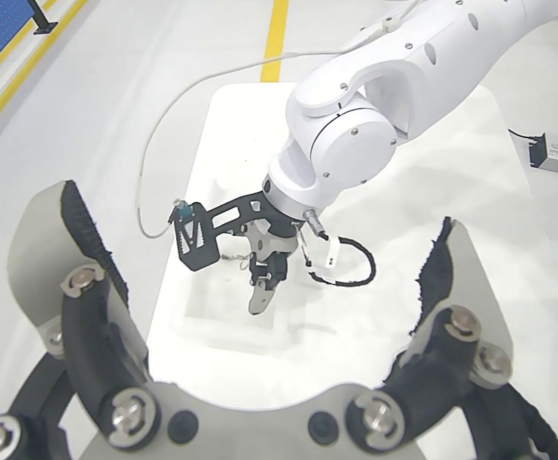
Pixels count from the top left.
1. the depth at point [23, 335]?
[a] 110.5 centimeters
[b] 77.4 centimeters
a
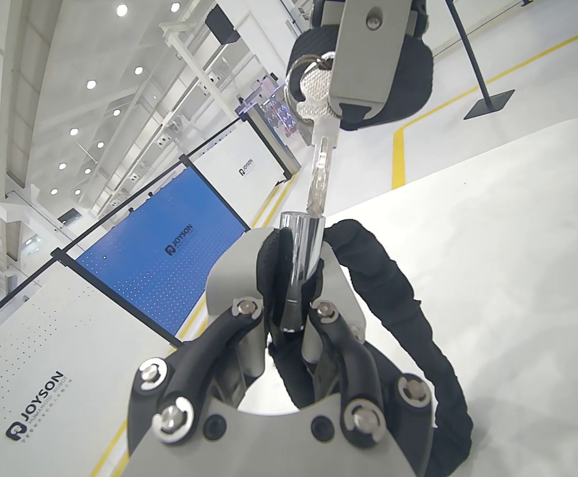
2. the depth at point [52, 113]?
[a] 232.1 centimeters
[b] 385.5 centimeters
b
